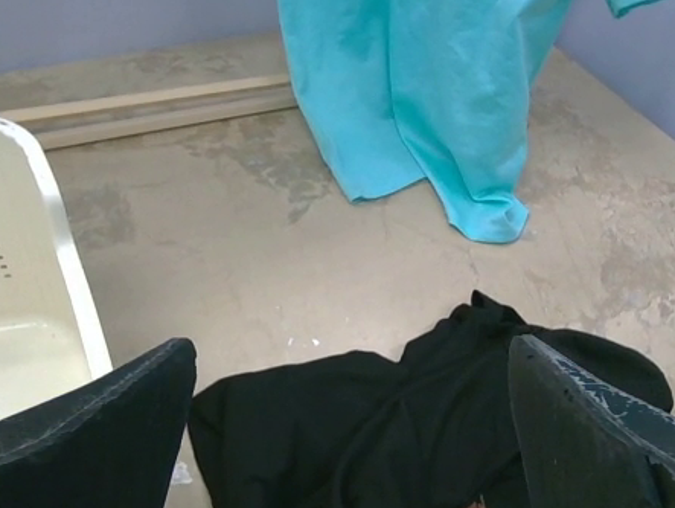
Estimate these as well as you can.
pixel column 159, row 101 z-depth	0.644m
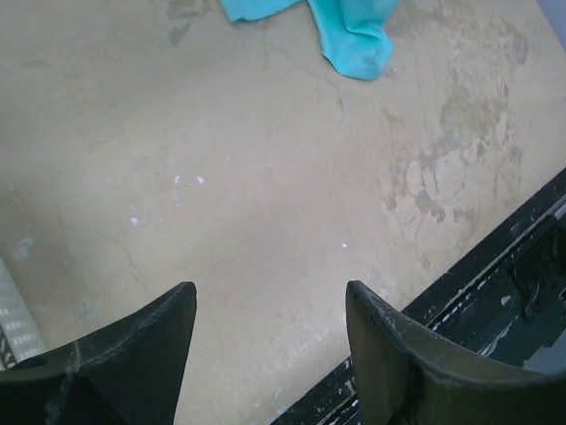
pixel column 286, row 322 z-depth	0.375m
